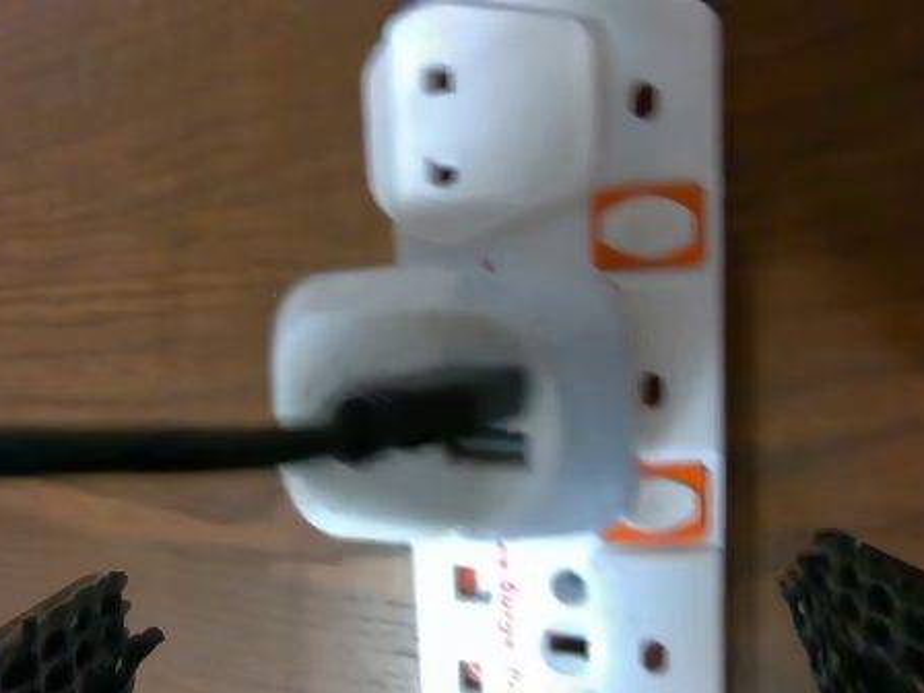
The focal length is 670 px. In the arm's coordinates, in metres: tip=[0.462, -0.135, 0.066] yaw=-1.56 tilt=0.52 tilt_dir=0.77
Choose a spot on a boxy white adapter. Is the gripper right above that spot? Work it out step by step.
Boxy white adapter: at (545, 100)
Going straight down, the gripper lands at: (546, 493)
Gap right in the image ≈ 0.005 m
Gap up in the image ≈ 0.084 m
Image right, in the arm's axes = (cos(yaw), sin(yaw)) = (cos(-1.56), sin(-1.56)) = (0.011, -1.000)
Image up, in the arm's axes = (-sin(yaw), cos(yaw)) = (1.000, 0.011)
Move = gap right * image right + gap up * image up = 0.005 * (0.011, -1.000) + 0.084 * (1.000, 0.011) = (0.084, -0.004) m
Target = tip + move = (0.462, -0.135) + (0.084, -0.004) = (0.546, -0.139) m
Distance to move = sqrt(0.084^2 + (-0.004)^2) = 0.084 m
Lined up (within 0.02 m)? 0.084 >= 0.02, so no
